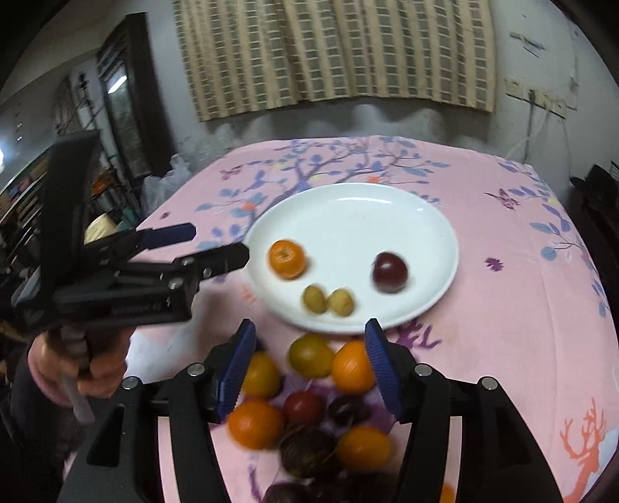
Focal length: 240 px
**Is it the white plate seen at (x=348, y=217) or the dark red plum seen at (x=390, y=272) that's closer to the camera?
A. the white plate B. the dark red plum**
B. the dark red plum

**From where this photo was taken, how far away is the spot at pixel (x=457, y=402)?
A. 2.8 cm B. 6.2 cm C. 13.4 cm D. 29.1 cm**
B. 6.2 cm

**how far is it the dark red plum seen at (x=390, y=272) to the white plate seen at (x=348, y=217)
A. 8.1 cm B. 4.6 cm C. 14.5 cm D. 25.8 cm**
C. 14.5 cm

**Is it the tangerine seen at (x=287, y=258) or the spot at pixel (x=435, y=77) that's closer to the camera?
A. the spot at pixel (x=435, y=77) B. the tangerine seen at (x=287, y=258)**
B. the tangerine seen at (x=287, y=258)

